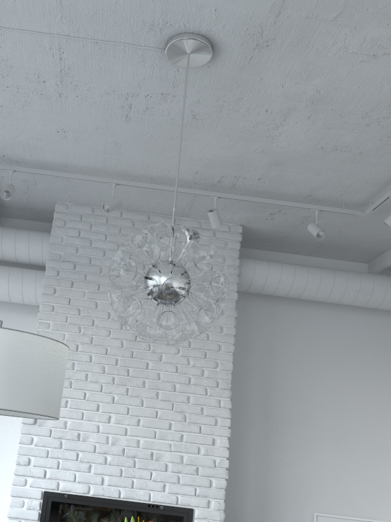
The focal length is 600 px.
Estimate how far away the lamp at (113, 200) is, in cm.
460.6
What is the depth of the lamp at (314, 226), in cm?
463.3
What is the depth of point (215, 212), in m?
4.57
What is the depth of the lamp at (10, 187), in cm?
458.8
